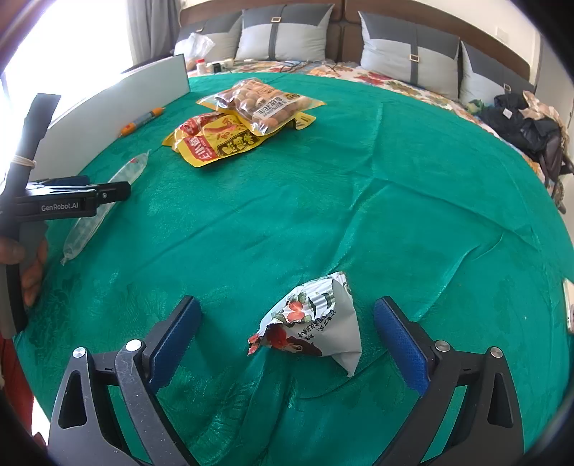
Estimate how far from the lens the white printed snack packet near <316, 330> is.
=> 7.7 cm from the camera.
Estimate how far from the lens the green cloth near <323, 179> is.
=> 17.6 cm from the camera.
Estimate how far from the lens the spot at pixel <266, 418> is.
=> 7.8 cm from the camera.
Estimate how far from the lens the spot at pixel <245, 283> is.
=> 12.4 cm from the camera.
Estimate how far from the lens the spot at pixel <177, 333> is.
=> 8.3 cm from the camera.
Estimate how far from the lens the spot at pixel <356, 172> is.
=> 18.1 cm from the camera.
